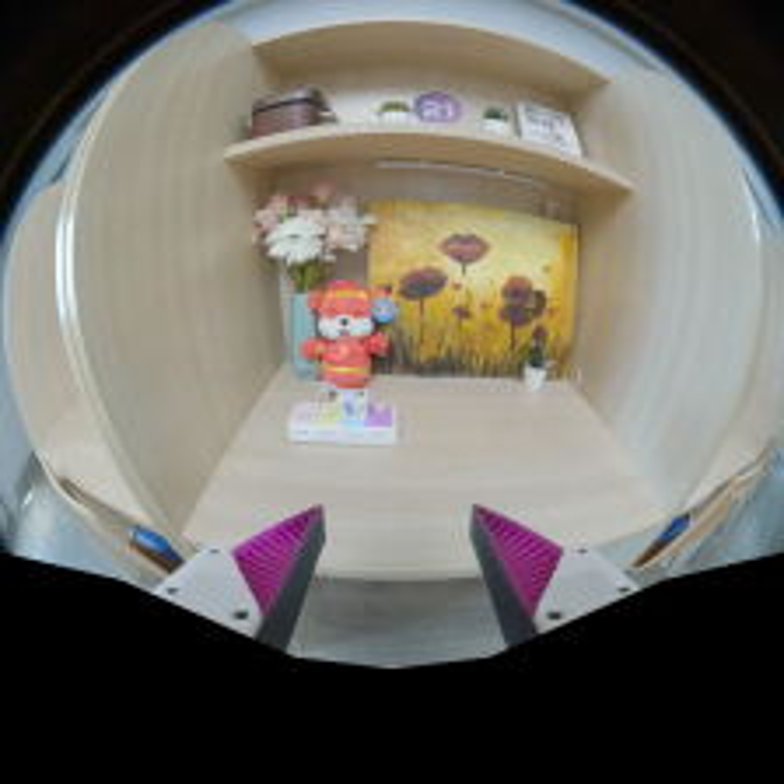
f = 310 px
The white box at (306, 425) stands 3.9 cm high.
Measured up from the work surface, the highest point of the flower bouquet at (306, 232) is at 41.5 cm.
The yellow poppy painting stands 38.0 cm high.
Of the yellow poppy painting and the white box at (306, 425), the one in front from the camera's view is the white box.
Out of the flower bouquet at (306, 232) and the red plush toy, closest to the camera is the flower bouquet.
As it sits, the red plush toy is 21.0 cm tall.
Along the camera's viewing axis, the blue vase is 61.9 cm out.
